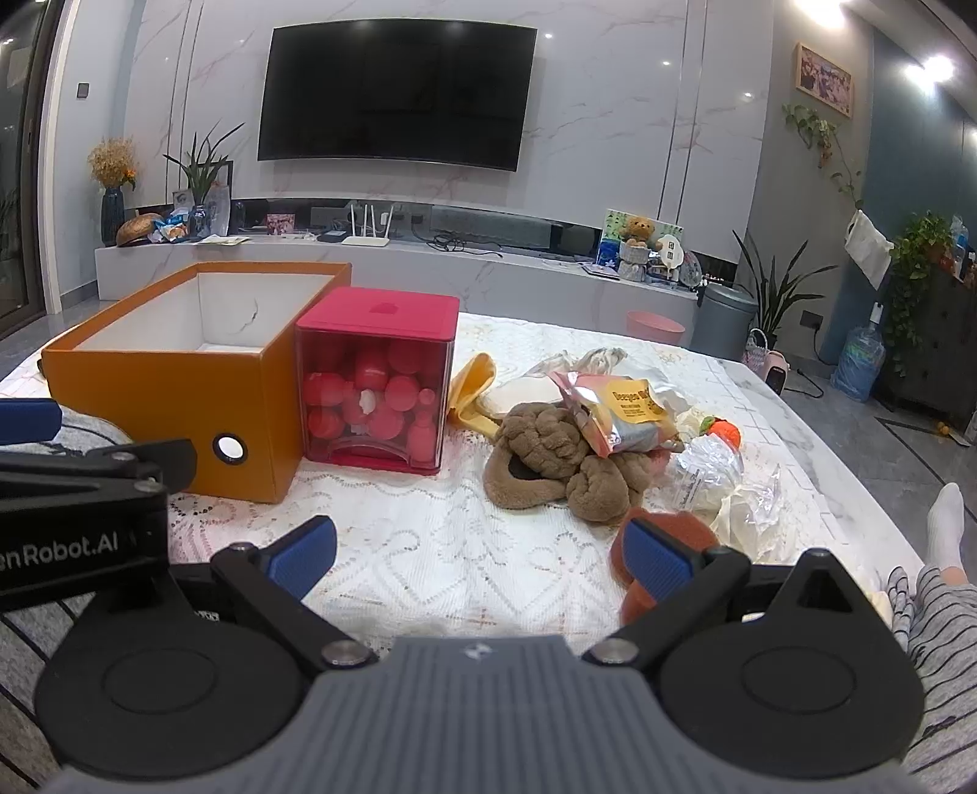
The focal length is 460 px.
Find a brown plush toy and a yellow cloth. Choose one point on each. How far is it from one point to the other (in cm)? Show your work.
Brown plush toy: pixel (541, 462), depth ~ 36.0 cm
Yellow cloth: pixel (476, 376), depth ~ 43.9 cm
Offset in the image plane ~ 9.0 cm
Depth offset = 43.9 - 36.0 = 7.9 cm
Distance = sqrt(offset in the image plane**2 + depth offset**2) = sqrt(9.0**2 + 7.9**2) = 12.0 cm
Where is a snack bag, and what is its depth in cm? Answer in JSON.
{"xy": [615, 411], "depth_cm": 34.8}
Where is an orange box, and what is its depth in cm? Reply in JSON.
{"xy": [191, 356], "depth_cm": 25.4}
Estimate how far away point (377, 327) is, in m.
0.32
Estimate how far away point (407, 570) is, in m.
0.28
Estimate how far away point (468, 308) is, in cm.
187.2
